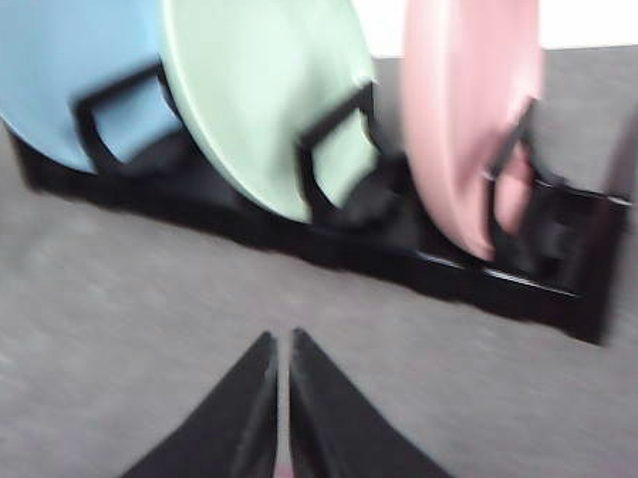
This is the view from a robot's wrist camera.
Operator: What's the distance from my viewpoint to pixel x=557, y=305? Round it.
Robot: Pixel x=557, y=305 lies at roughly 0.32 m from the camera.
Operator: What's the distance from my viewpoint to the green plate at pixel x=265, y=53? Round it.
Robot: The green plate at pixel x=265, y=53 lies at roughly 0.41 m from the camera.
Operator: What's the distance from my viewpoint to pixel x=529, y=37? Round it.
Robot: Pixel x=529, y=37 lies at roughly 0.41 m from the camera.
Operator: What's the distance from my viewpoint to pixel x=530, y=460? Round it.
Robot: Pixel x=530, y=460 lies at roughly 0.27 m from the camera.
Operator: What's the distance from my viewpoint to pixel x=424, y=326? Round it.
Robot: Pixel x=424, y=326 lies at roughly 0.34 m from the camera.
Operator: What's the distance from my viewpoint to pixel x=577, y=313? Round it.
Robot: Pixel x=577, y=313 lies at roughly 0.32 m from the camera.
